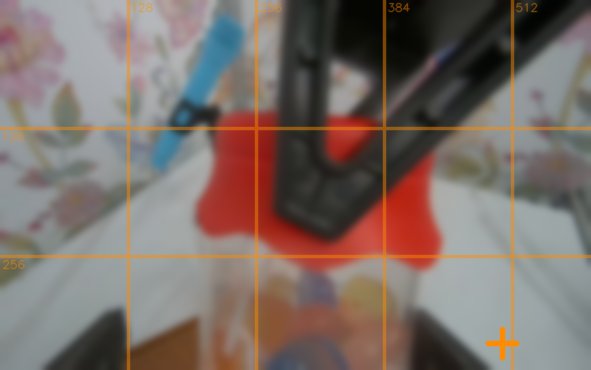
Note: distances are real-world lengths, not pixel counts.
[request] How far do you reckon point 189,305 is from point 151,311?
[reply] About 48 mm.
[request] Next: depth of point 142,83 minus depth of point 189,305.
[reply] About 169 mm further away.
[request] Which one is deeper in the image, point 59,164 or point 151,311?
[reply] It's point 59,164.
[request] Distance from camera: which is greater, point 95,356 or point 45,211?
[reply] I'd go with point 45,211.
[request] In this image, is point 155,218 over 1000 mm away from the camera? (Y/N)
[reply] N.
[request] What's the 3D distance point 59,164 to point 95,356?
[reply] Close to 515 mm.
